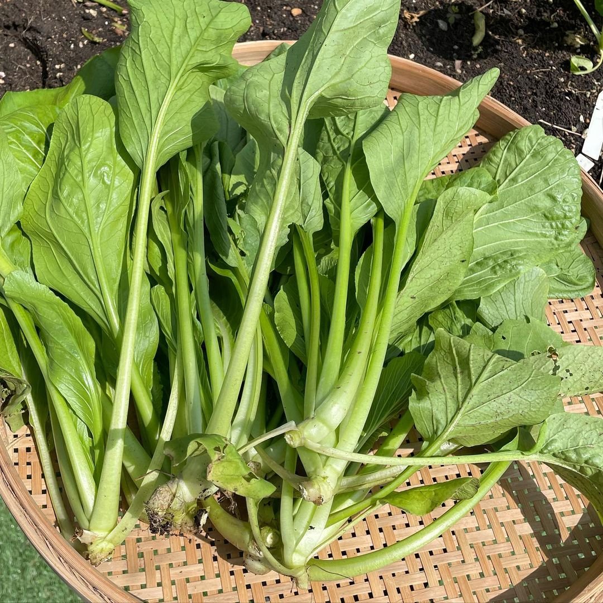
Tell me the distance from the camera to the broad leaf at [81, 209]. Roughly is fine.
Around 62 centimetres
I'd like the distance from the camera to the spot at pixel [463, 114]. Roughly is fine.
Around 65 centimetres
Length of the straight line joining the broad leaf at [81, 209] and the leafy green vegetable at [477, 393]? Roughly is fine.
Around 27 centimetres
How much is the distance from the spot at pixel [405, 180] to the pale green stalk at [255, 291]? Roughly is fine.
Around 14 centimetres
I'd like the distance from the camera to the pale green stalk at [255, 291]. Roughly is fine.
Around 58 centimetres
the depth at the leafy green vegetable at [477, 393]? Roughly is fine.
Around 58 centimetres
Can you tell if the spot at pixel [405, 180] is more than 29 centimetres away from the camera? (yes/no)
Yes
